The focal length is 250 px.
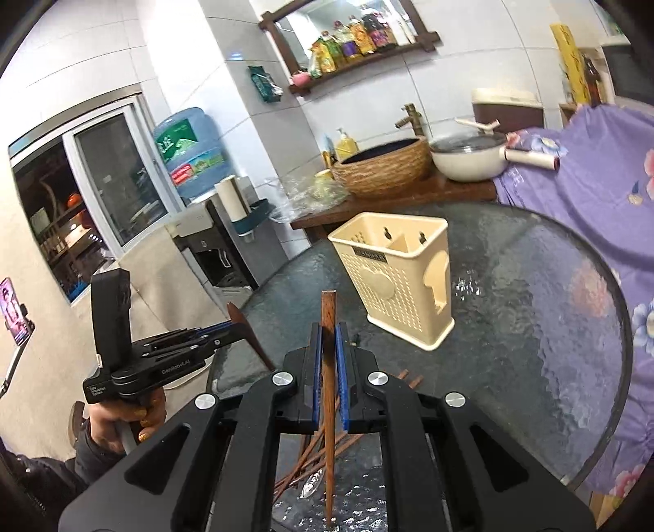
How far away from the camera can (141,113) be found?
0.854 metres

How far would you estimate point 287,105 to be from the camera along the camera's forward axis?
1.065 metres

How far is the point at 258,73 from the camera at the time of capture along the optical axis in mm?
858

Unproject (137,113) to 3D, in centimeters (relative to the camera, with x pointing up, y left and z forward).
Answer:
(77.2, 97.5, 83.9)

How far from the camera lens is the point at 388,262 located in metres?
0.256

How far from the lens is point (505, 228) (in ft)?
1.430

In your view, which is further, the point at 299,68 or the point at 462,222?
the point at 299,68

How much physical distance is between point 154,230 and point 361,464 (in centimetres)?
122.0

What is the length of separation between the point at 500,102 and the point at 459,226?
0.572 metres

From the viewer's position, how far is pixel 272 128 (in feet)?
3.190

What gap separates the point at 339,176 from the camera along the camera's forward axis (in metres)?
0.928

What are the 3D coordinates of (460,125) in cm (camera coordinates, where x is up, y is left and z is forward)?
(62.3, -60.3, 89.4)

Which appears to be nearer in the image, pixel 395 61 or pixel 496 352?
pixel 496 352

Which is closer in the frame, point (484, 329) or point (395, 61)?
point (484, 329)

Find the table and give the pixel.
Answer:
(552, 348)

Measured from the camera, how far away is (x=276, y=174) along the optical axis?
998 mm

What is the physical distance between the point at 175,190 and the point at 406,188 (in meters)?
1.108

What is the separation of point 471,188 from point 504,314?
0.515m
